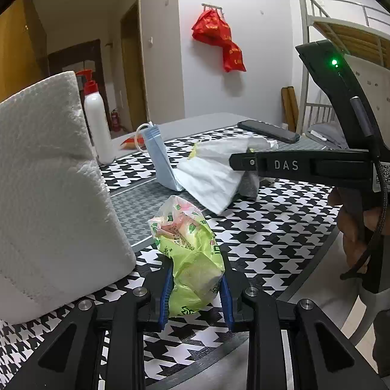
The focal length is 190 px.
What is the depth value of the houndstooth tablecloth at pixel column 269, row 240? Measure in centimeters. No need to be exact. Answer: 17
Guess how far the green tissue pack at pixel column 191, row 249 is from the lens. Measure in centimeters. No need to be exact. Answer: 10
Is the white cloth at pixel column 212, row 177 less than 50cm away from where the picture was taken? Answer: Yes.
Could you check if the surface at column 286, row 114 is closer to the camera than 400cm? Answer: Yes.
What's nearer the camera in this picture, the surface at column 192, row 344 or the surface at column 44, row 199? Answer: surface at column 44, row 199
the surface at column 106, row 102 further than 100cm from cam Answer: Yes.
